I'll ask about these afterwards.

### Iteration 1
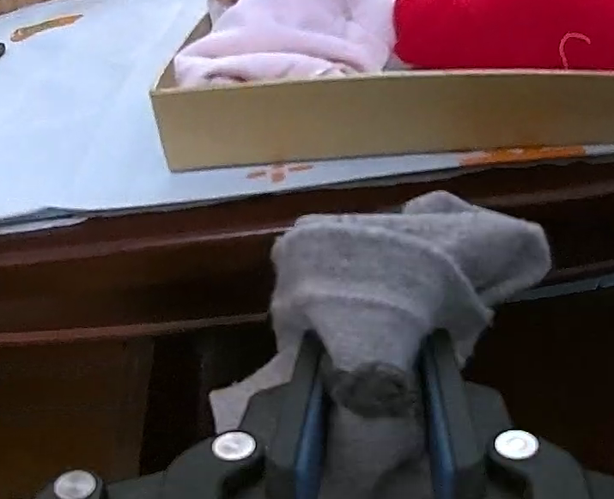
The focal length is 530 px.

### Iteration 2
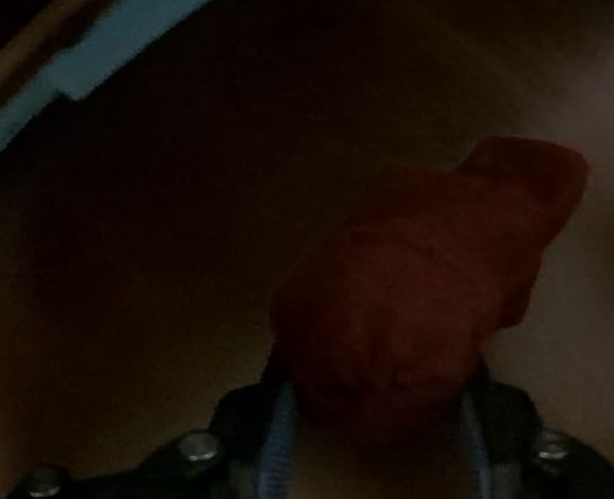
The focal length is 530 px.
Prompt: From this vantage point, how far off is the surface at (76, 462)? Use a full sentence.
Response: The surface at (76, 462) appears at a camera distance of 14.5 centimetres.

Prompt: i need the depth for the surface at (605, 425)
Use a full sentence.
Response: The z-distance from the camera to the surface at (605, 425) is 11.5 centimetres.

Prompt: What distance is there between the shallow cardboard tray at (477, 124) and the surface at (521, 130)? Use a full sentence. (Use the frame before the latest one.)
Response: The estimated distance from the surface at (521, 130) to the shallow cardboard tray at (477, 124) is 1.8 centimetres.

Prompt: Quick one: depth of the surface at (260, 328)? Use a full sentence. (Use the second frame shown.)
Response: Measured from the camera, the surface at (260, 328) is 14.1 centimetres away.

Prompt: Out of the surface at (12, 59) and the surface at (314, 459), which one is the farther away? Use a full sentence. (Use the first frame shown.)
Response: Between the surface at (314, 459) and the surface at (12, 59), the one that lies farther from the camera is the surface at (12, 59).

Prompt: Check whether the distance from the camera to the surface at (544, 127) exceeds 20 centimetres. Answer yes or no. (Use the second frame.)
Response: No

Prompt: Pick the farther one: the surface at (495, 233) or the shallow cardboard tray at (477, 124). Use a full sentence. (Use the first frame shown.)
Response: Looking at the surface at (495, 233) and the shallow cardboard tray at (477, 124), the one further back is the shallow cardboard tray at (477, 124).

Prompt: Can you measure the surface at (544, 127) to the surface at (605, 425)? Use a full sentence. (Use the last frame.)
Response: The actual distance between the surface at (544, 127) and the surface at (605, 425) is close to 8.5 centimetres.

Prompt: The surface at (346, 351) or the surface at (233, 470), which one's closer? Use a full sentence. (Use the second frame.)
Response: Comparing the surface at (233, 470) and the surface at (346, 351), the smaller distance from the camera belongs to the surface at (233, 470).

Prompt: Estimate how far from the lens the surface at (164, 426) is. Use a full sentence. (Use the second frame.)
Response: From the lens, the surface at (164, 426) is about 14.1 centimetres away.

